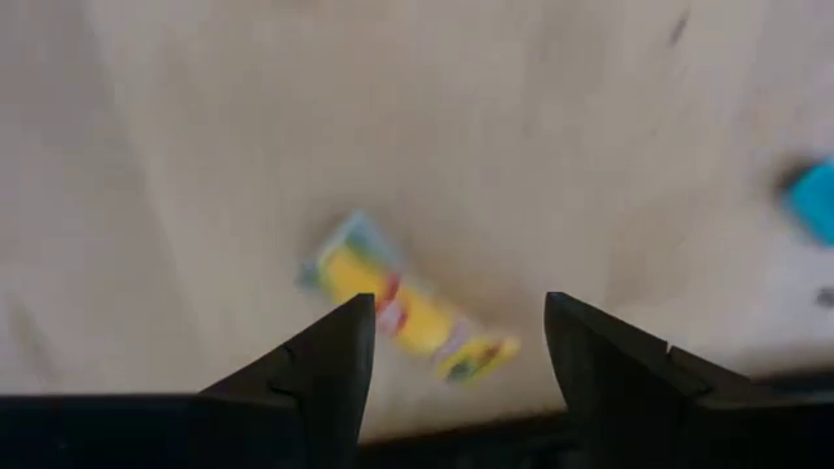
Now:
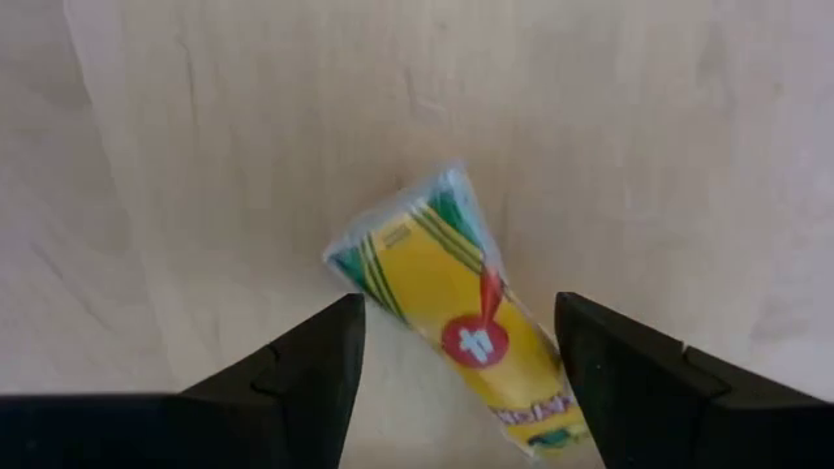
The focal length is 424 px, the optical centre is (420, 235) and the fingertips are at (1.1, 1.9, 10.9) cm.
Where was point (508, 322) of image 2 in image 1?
[408, 299]
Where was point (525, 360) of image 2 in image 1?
[424, 320]
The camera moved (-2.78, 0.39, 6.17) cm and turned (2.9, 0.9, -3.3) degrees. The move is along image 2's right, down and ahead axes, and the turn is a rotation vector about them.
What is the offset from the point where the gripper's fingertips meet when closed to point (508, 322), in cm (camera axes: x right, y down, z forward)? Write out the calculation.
Same point in image 1: (408, 299)
Lens distortion: small
Corrected for the turn = (408, 299) rotated by (-2.9, -0.9, 3.3) degrees = (397, 320)
Parallax in x = 397 − 508 = -111 px
Pixels from centre = 397 − 420 = -23 px
Depth = (focal length × move right − pixels from centre × move ahead) ÷ parallax = (424 × (-2.78) − (-23) × 6.17) ÷ (-111) = (-1178.72 − (-141.91)) ÷ (-111) = -1036.81 ÷ (-111) = 9.3 cm
Right of the camera = (x − centre x) × depth ÷ focal length = (508 − 420) × 9.3 ÷ 424 = 1.9 cm
Down from the camera = (y − centre y) × depth ÷ focal length = (322 − 235) × 9.3 ÷ 424 = 1.9 cm
Offset = (right, down, depth) − fingertips = (1.9, 1.9, 9.3) − (1.1, 1.9, 10.9) = (0.8, 0.0, -1.6) cm
If I closed now, would that point be between the fingertips? yes
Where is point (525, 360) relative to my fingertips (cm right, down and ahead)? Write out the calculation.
Same point in image 1: (424, 320)
Lens distortion: small
Corrected for the turn = (424, 320) rotated by (-2.9, -0.9, 3.3) degrees = (412, 342)
Parallax in x = 412 − 525 = -113 px
Pixels from centre = 412 − 420 = -8 px
Depth = (focal length × move right − pixels from centre × move ahead) ÷ parallax = (424 × (-2.78) − (-8) × 6.17) ÷ (-113) = (-1178.72 − (-49.36)) ÷ (-113) = -1129.36 ÷ (-113) = 10.0 cm
Right of the camera = (x − centre x) × depth ÷ focal length = (525 − 420) × 10.0 ÷ 424 = 2.5 cm
Down from the camera = (y − centre y) × depth ÷ focal length = (360 − 235) × 10.0 ÷ 424 = 2.9 cm
Offset = (right, down, depth) − fingertips = (2.5, 2.9, 10.0) − (1.1, 1.9, 10.9) = (1.4, 1.0, -0.9) cm
If I closed now, would that point be between the fingertips? yes
